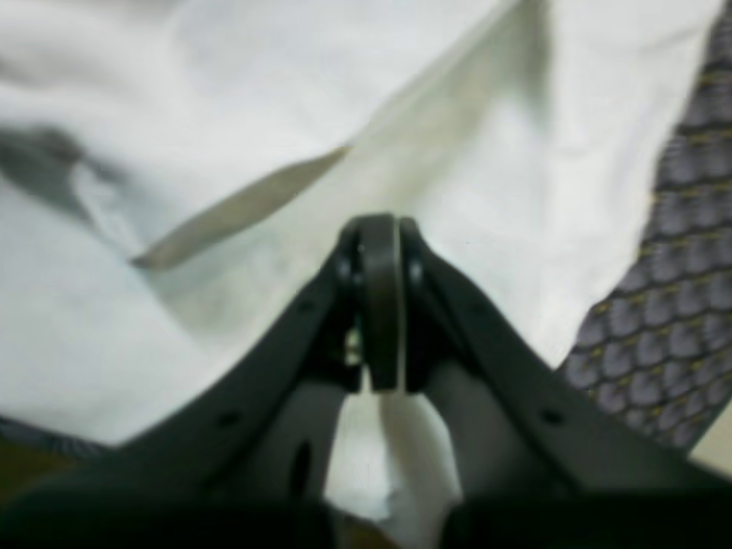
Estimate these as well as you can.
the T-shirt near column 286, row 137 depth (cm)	14.3
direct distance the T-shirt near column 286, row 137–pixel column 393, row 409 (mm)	123
